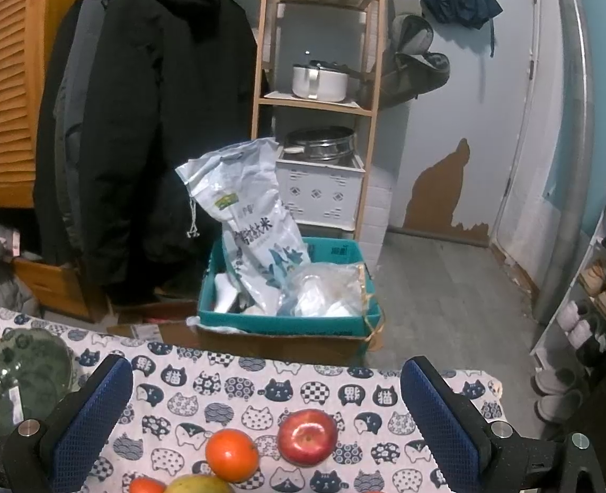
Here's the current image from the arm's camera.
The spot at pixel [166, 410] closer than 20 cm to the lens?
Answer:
No
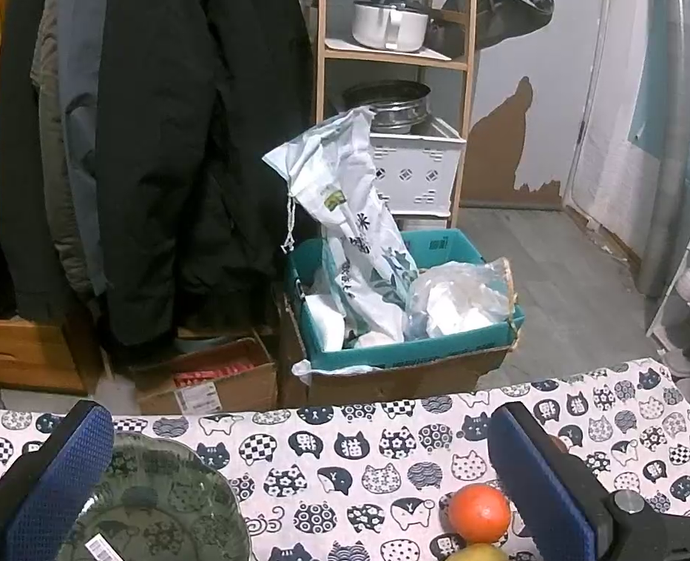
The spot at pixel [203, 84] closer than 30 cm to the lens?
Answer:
No
